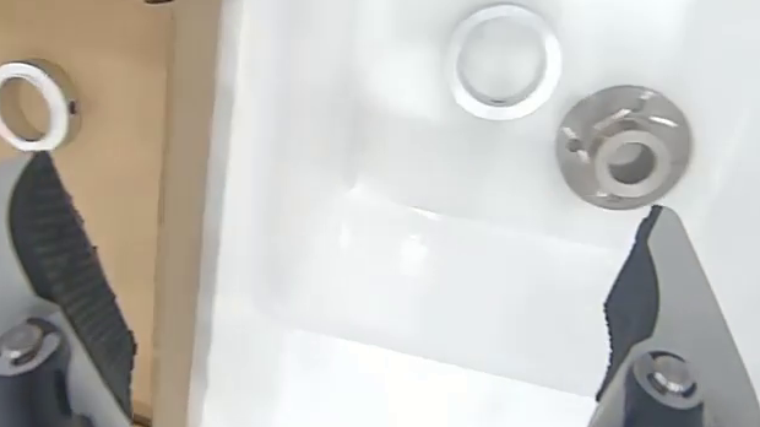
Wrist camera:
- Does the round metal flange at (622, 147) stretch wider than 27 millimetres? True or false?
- True.
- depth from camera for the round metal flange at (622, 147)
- Approx. 242 millimetres.
